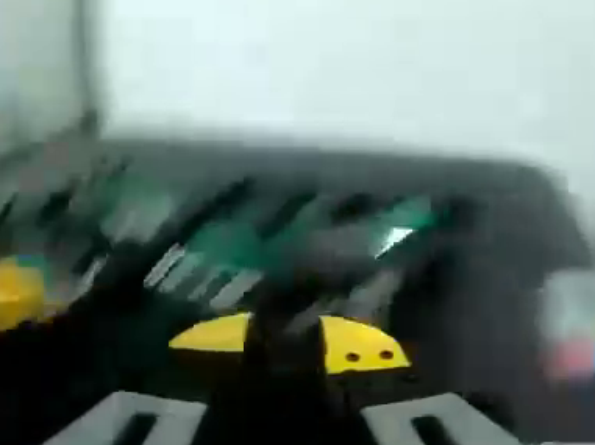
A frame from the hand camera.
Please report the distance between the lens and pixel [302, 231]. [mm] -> Approx. 396 millimetres
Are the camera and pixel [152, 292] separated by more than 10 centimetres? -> Yes
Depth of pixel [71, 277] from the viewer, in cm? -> Approx. 31.8 centimetres
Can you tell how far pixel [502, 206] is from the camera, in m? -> Approx. 0.420 metres
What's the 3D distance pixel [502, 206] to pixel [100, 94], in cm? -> Approx. 106.1 centimetres
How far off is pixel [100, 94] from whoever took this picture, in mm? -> Approx. 831 millimetres
